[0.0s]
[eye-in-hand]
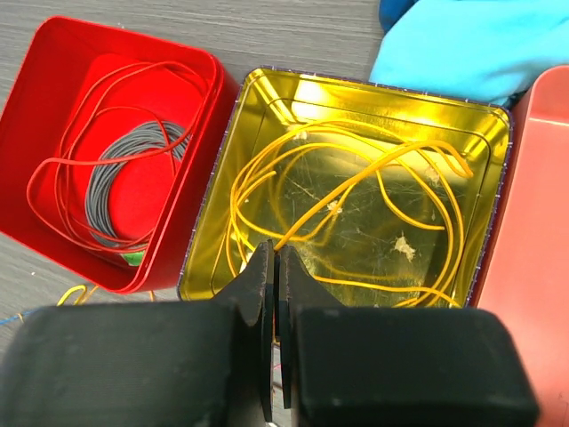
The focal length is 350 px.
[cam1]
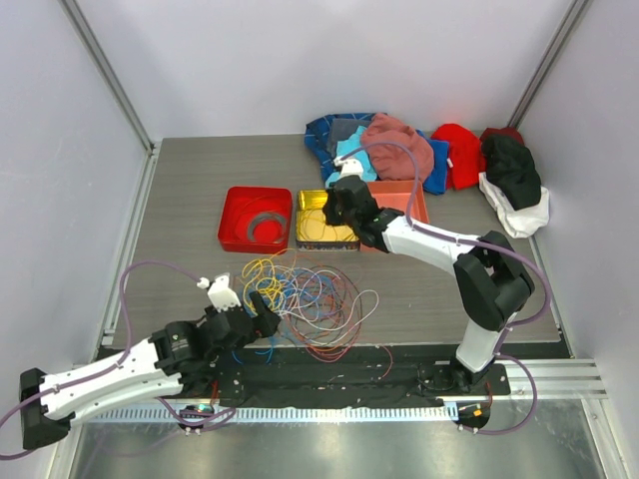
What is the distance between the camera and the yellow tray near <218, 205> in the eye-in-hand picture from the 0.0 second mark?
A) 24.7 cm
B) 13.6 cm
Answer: A
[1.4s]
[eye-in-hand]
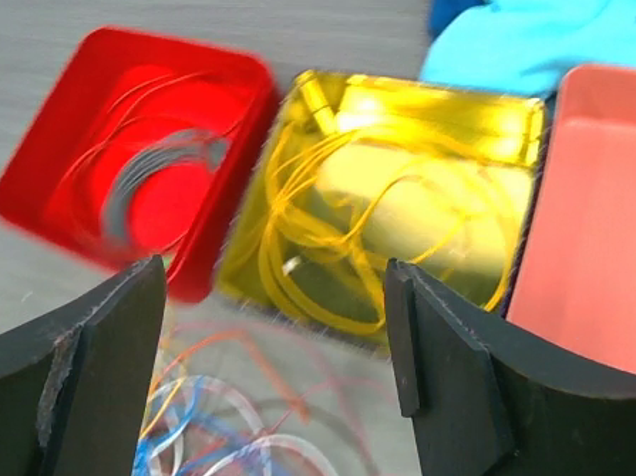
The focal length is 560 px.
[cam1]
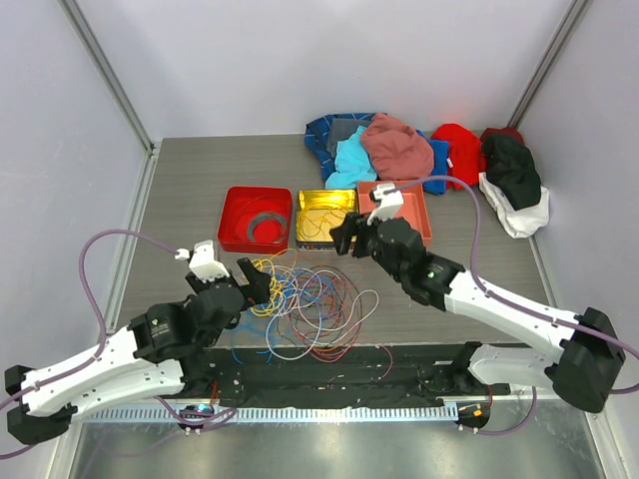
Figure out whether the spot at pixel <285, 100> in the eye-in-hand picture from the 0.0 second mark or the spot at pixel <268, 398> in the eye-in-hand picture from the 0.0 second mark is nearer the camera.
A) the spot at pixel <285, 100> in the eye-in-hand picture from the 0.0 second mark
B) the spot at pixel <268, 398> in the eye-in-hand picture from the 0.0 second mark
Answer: B
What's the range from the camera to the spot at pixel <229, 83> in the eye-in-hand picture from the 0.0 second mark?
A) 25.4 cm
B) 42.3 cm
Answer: A
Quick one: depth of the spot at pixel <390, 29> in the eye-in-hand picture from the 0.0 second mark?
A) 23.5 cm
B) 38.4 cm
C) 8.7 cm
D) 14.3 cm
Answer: A
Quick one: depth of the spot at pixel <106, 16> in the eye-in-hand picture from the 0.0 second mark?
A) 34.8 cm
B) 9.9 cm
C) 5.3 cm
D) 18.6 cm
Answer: A
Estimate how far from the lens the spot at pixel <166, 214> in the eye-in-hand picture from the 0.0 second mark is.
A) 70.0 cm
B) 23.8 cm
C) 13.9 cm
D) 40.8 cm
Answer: B
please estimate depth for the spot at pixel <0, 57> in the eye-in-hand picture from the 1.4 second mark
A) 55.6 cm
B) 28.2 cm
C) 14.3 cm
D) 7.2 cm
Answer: A
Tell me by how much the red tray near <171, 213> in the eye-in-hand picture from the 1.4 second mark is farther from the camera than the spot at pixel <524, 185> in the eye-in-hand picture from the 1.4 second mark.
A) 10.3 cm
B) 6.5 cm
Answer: B
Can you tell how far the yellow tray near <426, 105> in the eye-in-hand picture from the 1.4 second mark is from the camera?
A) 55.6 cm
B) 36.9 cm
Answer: B
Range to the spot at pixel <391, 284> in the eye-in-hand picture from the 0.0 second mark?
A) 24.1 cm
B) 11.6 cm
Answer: A
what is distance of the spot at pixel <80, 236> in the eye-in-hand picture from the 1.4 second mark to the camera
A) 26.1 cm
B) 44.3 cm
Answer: B
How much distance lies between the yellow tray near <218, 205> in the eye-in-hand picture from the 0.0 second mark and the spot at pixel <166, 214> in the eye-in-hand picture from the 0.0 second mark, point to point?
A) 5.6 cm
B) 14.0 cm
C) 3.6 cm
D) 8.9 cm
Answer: C
